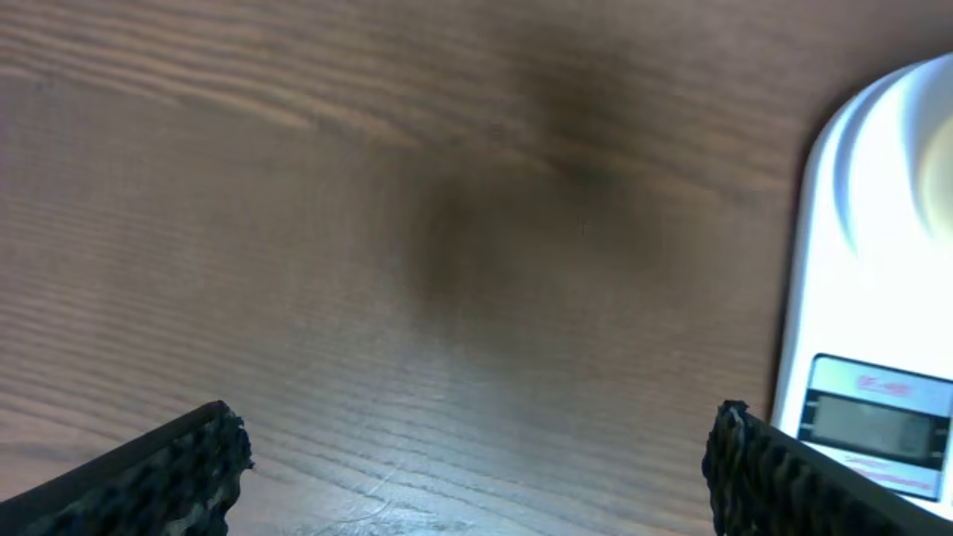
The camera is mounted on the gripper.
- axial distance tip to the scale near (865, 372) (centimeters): 10.5
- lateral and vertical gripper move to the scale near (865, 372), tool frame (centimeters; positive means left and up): -17.7, -6.7
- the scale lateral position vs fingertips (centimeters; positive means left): -17.7
